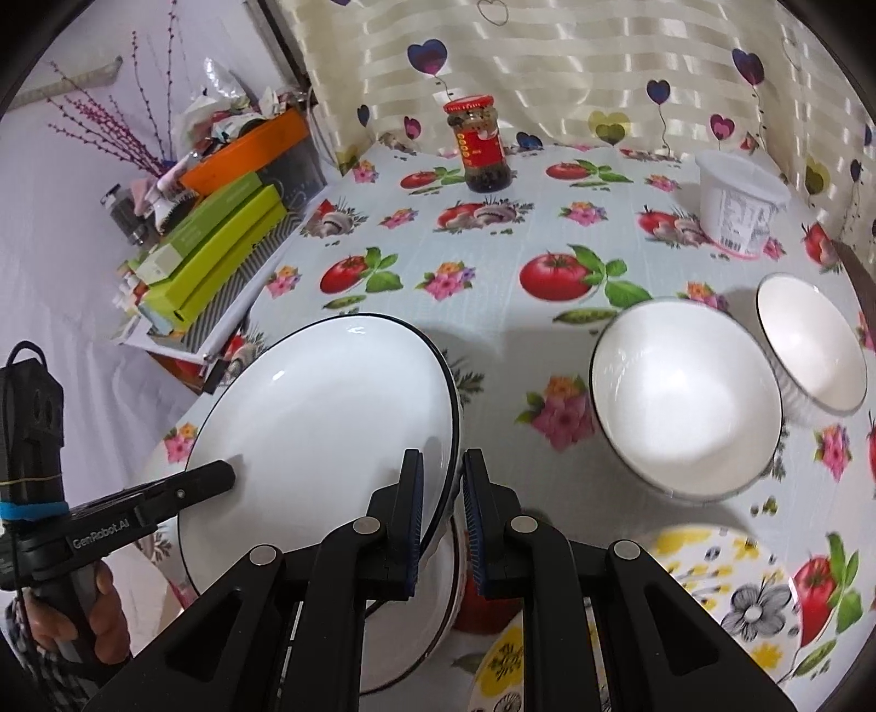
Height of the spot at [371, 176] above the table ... 28 mm.
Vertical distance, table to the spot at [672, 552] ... 39 mm.
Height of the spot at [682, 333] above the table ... 48 mm.
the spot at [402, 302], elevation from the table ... 0 mm.
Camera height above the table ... 205 mm.
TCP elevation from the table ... 83 mm.
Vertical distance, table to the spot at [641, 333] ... 51 mm.
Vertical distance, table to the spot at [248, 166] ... 152 mm.
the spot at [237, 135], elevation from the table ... 218 mm.
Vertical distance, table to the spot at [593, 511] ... 0 mm.
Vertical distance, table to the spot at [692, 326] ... 53 mm.
